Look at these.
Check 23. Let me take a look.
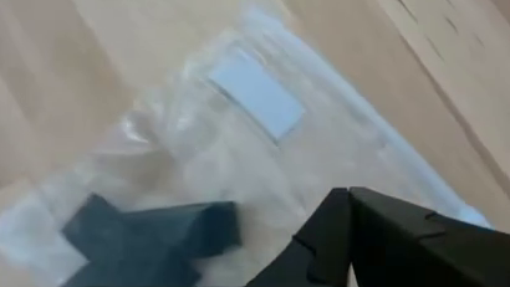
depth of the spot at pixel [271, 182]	18.6 cm.
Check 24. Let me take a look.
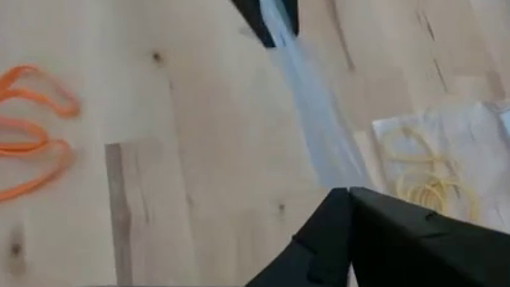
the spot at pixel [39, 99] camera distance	27.0 cm.
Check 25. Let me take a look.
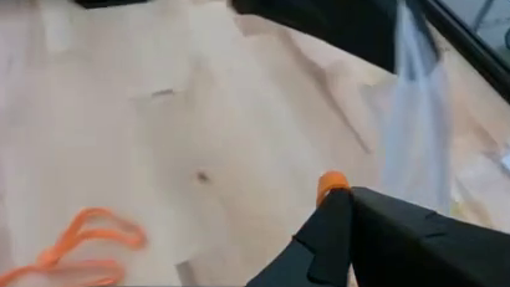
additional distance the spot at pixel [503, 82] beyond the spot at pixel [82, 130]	5.5 cm.
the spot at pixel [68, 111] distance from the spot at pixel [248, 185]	16.2 cm.
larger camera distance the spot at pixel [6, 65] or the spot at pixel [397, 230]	The spot at pixel [6, 65].
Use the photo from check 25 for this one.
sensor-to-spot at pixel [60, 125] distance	34.0 cm.
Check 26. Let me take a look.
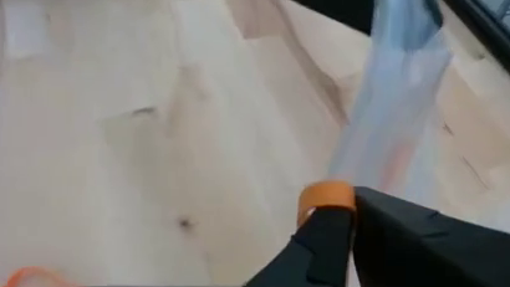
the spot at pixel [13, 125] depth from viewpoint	29.6 cm.
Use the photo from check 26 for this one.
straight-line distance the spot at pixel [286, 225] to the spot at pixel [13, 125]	19.8 cm.
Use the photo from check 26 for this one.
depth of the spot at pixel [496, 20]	36.7 cm.
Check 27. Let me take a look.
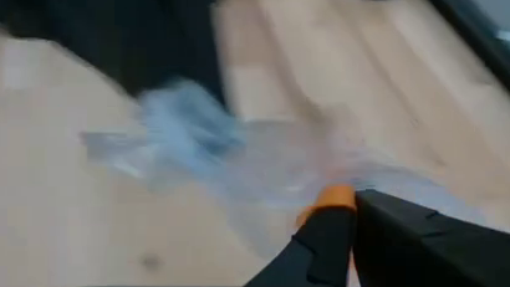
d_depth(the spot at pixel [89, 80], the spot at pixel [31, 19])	22.6 cm.
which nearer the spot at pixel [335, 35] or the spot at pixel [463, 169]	The spot at pixel [463, 169].
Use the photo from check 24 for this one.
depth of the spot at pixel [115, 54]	28.6 cm.
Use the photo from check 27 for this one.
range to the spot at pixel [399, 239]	6.9 cm.
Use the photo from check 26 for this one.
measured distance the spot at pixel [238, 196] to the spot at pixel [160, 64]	13.3 cm.
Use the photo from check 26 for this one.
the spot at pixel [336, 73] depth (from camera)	33.9 cm.
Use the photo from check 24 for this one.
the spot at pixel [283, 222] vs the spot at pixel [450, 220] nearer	The spot at pixel [450, 220].
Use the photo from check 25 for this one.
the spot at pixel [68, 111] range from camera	34.9 cm.
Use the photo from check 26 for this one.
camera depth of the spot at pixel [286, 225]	26.3 cm.
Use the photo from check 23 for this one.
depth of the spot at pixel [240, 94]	19.5 cm.
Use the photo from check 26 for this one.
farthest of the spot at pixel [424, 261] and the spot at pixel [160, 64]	The spot at pixel [160, 64].
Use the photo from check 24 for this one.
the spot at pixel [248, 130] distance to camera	27.7 cm.
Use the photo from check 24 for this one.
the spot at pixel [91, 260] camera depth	24.5 cm.
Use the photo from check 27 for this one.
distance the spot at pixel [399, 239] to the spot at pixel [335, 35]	33.5 cm.
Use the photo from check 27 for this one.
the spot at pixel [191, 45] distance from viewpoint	9.5 cm.
